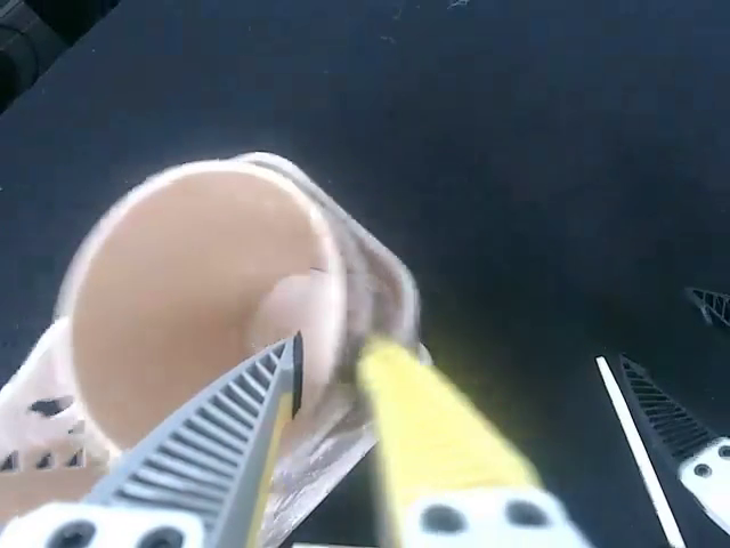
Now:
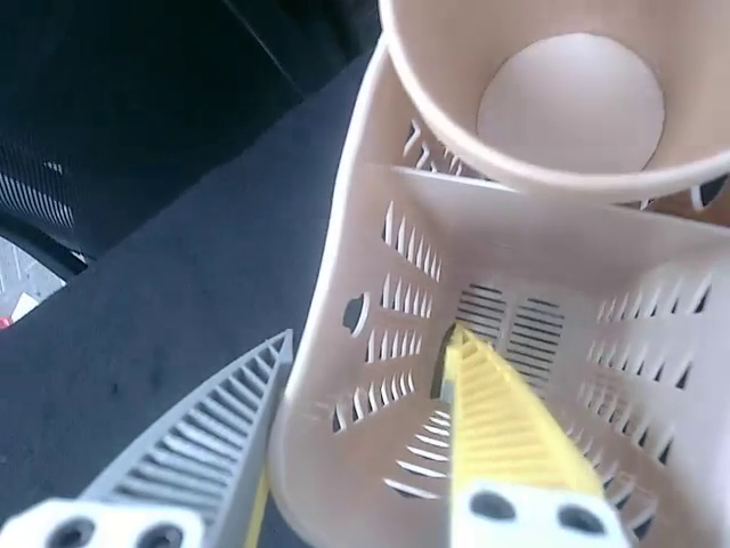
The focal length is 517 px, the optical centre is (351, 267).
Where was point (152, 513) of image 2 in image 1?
on the gripper
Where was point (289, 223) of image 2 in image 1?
out of view
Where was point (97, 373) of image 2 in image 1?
out of view
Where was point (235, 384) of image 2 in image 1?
on the gripper
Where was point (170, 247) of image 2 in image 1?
out of view
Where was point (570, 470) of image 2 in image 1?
on the gripper
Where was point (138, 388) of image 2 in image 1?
out of view
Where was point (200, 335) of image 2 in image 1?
out of view
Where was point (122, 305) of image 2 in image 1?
out of view
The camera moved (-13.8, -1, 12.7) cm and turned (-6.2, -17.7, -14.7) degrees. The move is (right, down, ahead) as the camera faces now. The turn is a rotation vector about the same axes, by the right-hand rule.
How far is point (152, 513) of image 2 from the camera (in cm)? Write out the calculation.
Match in image 1: it moves with the camera, so can't triangulate
Depth by eye ≈ 7.2 cm
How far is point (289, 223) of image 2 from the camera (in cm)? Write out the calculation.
Match in image 1: out of view, so can't triangulate
Depth by eye ≈ 29.3 cm
